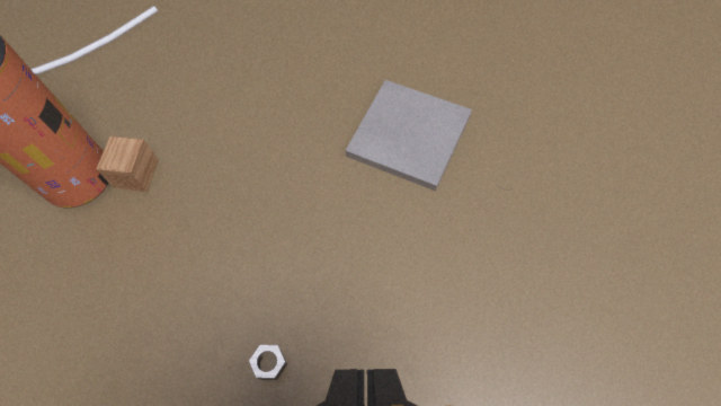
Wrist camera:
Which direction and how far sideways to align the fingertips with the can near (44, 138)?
19.7 cm to the left, more or less.
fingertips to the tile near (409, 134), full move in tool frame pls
Should be 3.4 cm to the right, 6.8 cm up and 24.2 cm forward.
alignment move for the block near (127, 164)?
Correction is 16.5 cm to the left and 4.9 cm up.
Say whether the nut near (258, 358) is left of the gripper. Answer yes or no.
Yes.
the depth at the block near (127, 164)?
The camera is 36.4 cm from the block near (127, 164).
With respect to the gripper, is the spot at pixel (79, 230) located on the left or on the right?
For the spot at pixel (79, 230), it's left.
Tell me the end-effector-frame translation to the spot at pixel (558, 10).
I'd say 17.0 cm to the right, 17.0 cm up and 32.6 cm forward.
